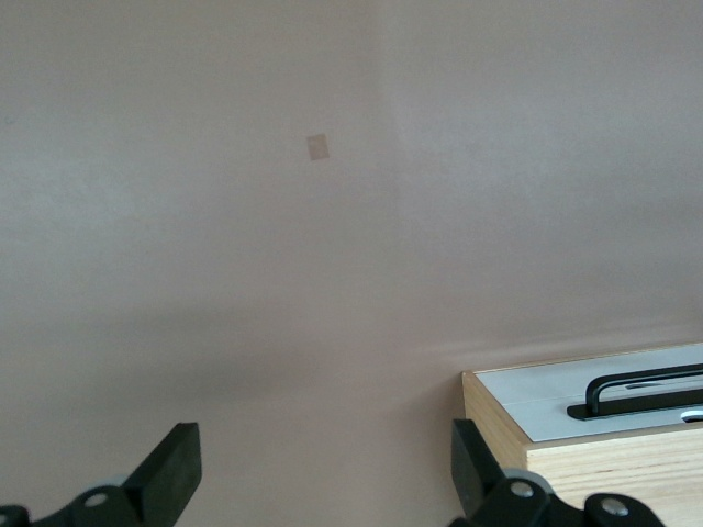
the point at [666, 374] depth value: 41cm
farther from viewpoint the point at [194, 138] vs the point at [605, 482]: the point at [194, 138]
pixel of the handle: [646, 377]
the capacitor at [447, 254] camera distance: can't see any capacitor
